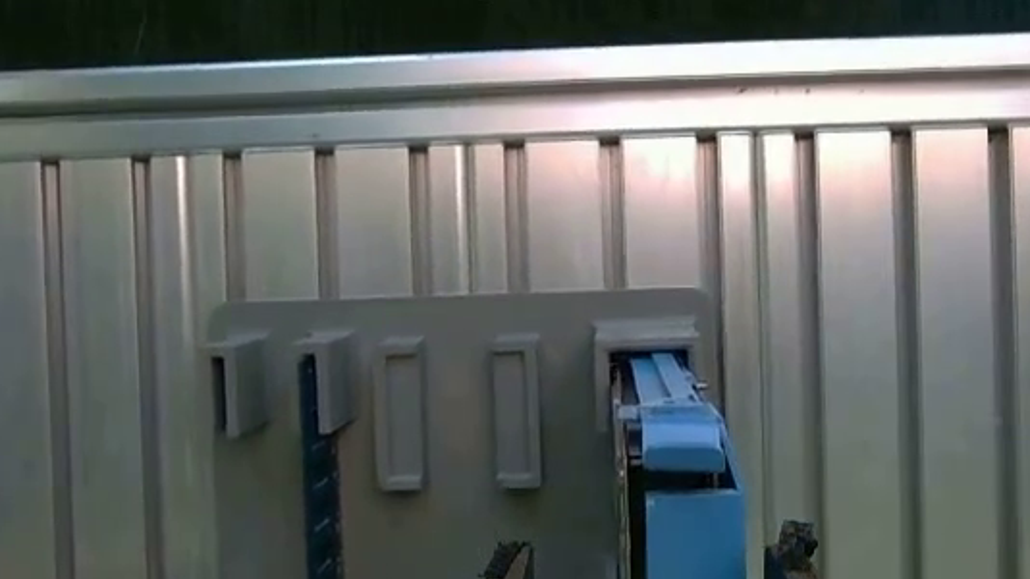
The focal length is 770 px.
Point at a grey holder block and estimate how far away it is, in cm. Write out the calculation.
Position in the image: (514, 354)
Endpoints: (513, 334), (519, 488)
Span in pixels = sqrt((519 - 513)**2 + (488 - 334)**2) = 154 px
Physical span ~ 6.0 cm
Distance = focal length * physical span / span in pixels = 770 * 6.0 / 154 = 30.0 cm
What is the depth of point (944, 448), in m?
0.312
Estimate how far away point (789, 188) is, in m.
0.312
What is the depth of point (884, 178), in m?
0.311
